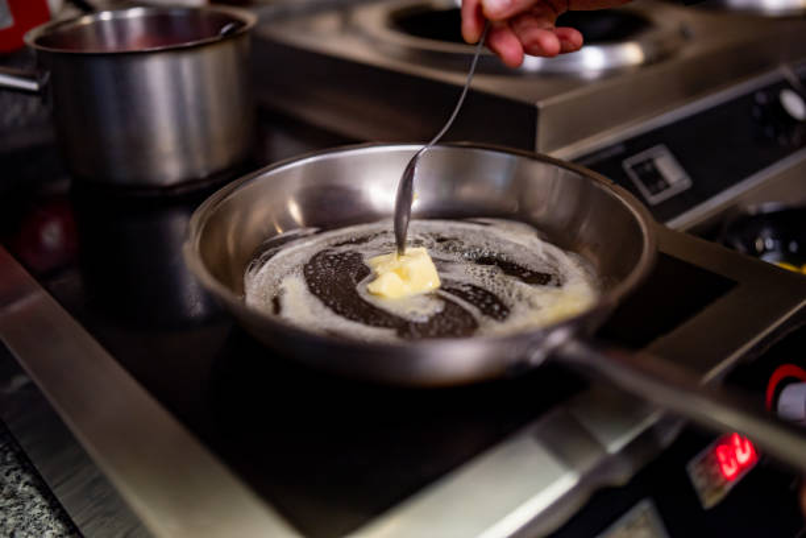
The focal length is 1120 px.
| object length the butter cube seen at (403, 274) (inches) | 1.5 |
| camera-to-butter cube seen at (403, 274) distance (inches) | 23.4 |
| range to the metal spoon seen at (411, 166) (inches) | 24.8 |
